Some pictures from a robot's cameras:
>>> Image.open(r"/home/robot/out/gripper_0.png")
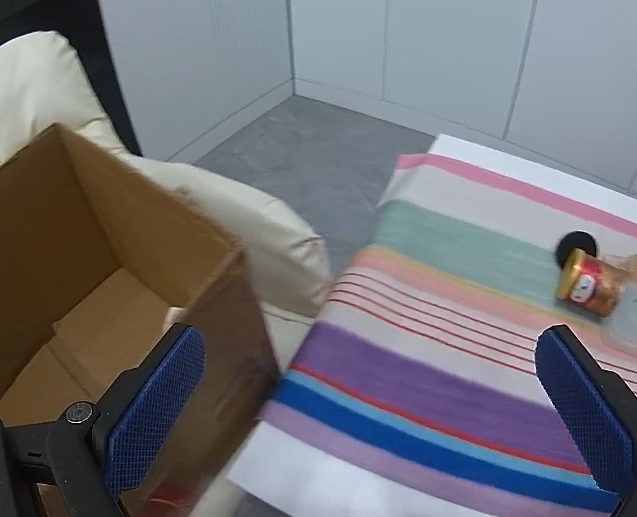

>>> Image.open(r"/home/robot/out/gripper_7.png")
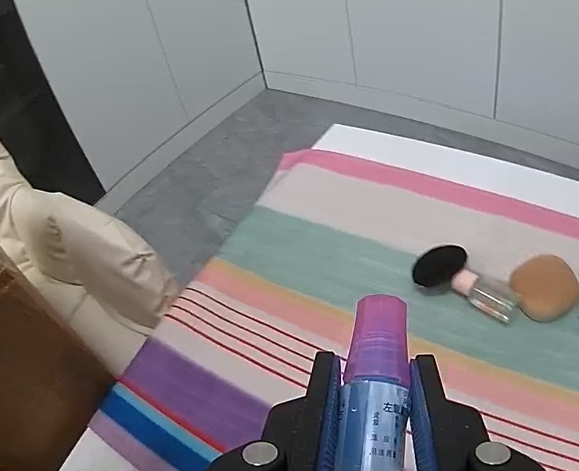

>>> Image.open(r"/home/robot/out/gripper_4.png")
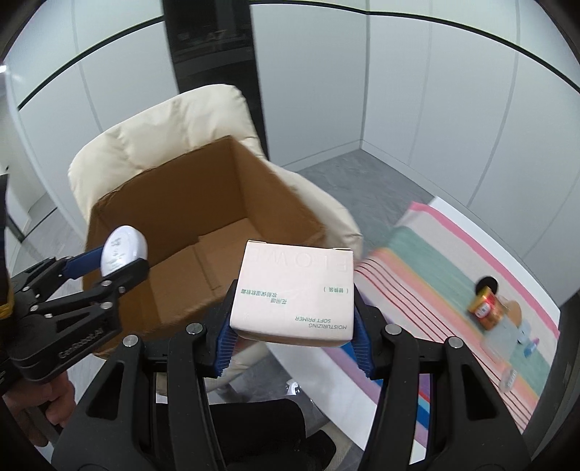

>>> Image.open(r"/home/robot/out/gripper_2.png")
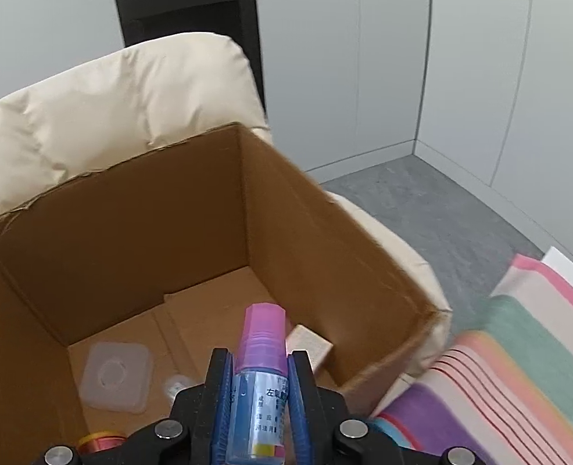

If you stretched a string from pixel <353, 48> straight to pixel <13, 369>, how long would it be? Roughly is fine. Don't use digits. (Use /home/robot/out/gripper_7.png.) one hundred twenty-eight centimetres
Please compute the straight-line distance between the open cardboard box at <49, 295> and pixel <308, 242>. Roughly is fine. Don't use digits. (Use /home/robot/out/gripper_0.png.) thirty-one centimetres
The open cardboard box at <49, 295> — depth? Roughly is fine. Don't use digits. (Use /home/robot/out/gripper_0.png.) thirty-nine centimetres
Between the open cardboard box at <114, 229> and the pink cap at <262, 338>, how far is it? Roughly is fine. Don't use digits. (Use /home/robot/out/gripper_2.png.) twenty-nine centimetres
